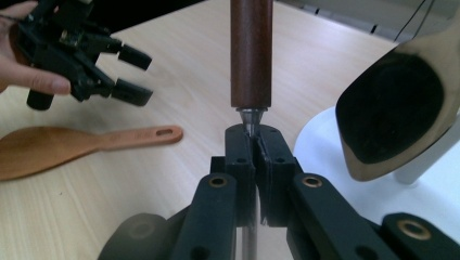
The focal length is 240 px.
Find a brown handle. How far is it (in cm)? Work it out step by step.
Location: (162, 134)
Edges: (105, 141), (182, 132)
Span in the image = √((182 − 105)² + (141 − 132)²) = 78 px
Actual span ≈ 9.0 cm
Depth = focal length × actual span / span in the image = 240 × 9.0 / 78 = 27.7 cm
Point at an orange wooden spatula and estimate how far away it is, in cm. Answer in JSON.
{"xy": [37, 147], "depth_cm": 27.1}
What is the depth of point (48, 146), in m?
0.271
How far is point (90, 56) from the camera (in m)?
0.285
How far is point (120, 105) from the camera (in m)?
0.327
